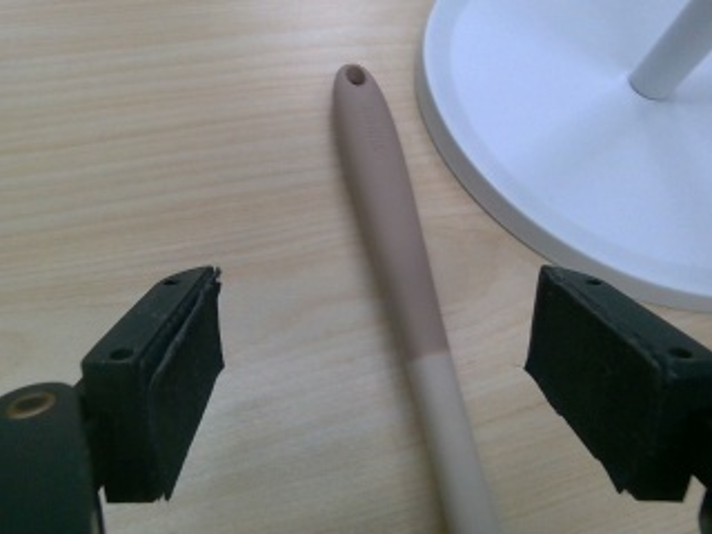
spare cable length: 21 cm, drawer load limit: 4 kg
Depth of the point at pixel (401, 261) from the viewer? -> 0.173 metres
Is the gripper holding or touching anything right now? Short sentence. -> No, the jaws are open and nothing is gripped.
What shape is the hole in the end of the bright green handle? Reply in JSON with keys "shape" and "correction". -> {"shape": "round", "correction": "the handle is brownish and beige, not bright green"}
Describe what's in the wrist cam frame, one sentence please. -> A two-tone brownish and beige utensil-like handle with a hole in its end lies on a light wood-grain surface between two black gripper fingers, with a round white base and post at the upper right.
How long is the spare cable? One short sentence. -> The spare cable is 21 cm long.
